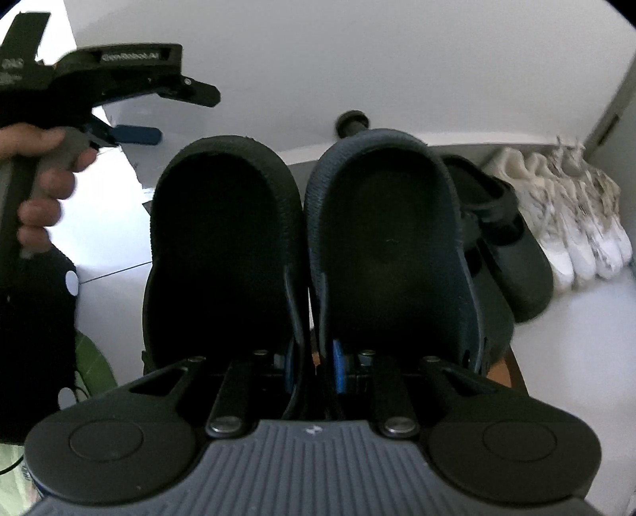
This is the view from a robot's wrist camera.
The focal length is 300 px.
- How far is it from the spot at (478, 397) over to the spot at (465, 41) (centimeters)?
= 34.9
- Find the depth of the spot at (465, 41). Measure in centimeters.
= 22.3
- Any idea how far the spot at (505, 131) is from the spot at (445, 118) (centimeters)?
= 15.7
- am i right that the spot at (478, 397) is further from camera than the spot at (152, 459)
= yes
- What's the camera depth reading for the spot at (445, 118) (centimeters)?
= 33.4
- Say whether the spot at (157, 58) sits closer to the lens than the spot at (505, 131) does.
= yes
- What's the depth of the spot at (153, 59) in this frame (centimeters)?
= 12.0
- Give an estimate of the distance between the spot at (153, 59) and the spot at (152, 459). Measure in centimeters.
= 19.0
